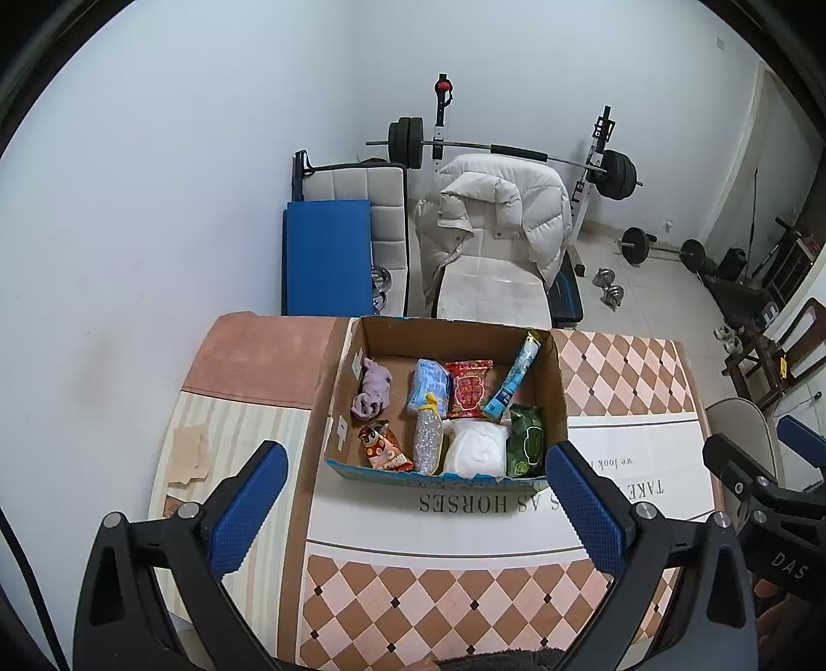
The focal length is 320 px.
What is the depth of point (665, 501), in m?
0.42
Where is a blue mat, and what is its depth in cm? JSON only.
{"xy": [328, 258], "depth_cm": 99.6}
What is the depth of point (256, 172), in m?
0.73
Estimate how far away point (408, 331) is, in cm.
54.9
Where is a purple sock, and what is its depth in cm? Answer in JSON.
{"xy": [372, 390], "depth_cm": 51.6}
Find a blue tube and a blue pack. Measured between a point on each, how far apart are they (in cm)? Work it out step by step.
Blue tube: pixel (517, 374), depth: about 49.6 cm
Blue pack: pixel (427, 385), depth: about 52.6 cm
Difference in the image plane: about 14.6 cm
Depth difference = 52.6 - 49.6 = 3.0 cm
Distance = sqrt(difference in the image plane^2 + depth difference^2) = sqrt(14.6^2 + 3.0^2) = 14.9 cm
